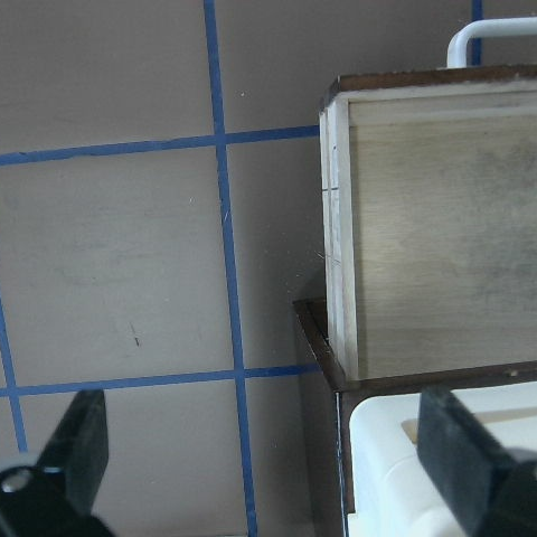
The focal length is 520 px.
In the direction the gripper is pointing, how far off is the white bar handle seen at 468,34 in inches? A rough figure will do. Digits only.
8

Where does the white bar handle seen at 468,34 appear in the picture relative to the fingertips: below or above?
above

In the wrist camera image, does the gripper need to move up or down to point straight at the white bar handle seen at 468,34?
up

